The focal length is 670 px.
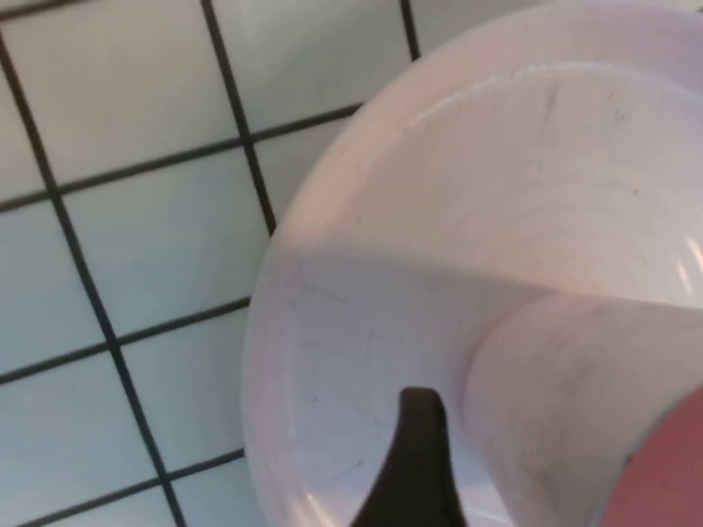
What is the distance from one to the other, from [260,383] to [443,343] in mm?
53

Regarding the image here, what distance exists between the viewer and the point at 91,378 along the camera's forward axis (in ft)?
0.610

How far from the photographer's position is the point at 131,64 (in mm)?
176

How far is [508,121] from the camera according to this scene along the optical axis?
184 millimetres

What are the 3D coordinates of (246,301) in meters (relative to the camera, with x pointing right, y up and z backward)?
(-0.031, -0.009, -0.190)

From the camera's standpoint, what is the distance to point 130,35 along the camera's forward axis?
17.5cm

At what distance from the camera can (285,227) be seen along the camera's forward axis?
183mm

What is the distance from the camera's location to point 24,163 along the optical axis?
17.4 cm

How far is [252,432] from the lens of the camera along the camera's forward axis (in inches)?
7.32

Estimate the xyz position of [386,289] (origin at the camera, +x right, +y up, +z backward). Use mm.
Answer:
(9, -5, -189)

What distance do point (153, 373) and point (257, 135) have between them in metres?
0.073

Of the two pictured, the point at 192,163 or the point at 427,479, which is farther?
the point at 192,163

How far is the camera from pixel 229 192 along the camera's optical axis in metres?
0.186

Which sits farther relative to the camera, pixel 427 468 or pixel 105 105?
pixel 105 105

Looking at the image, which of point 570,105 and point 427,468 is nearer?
point 427,468

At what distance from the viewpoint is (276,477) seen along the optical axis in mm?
189

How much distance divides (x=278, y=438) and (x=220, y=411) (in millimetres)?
20

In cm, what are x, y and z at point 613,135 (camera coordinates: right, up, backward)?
(7.2, 3.8, -18.7)

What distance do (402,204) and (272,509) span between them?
9.4 cm

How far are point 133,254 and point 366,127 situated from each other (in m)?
0.072
